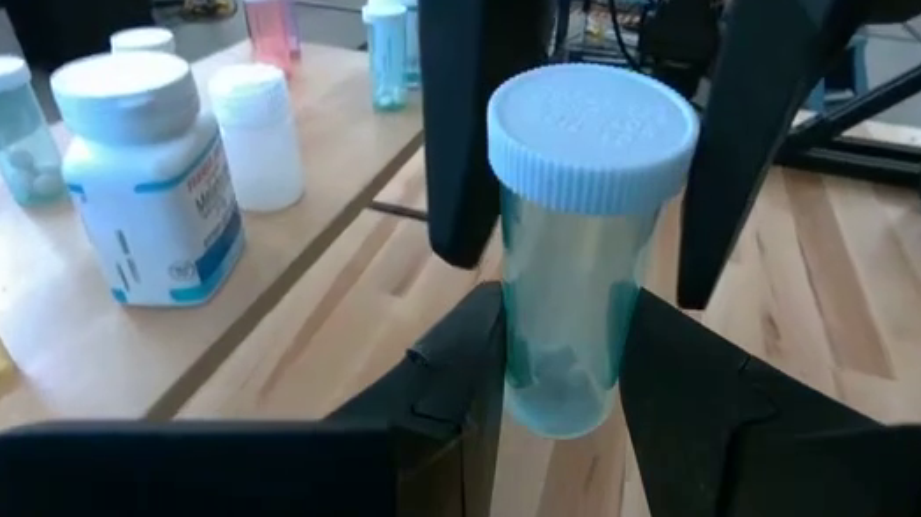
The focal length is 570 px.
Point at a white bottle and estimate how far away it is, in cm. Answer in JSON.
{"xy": [148, 180], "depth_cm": 18.1}
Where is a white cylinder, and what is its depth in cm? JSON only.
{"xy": [139, 39], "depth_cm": 26.9}
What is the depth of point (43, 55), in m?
2.633
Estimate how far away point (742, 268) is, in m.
0.483
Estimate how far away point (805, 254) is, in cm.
50.4
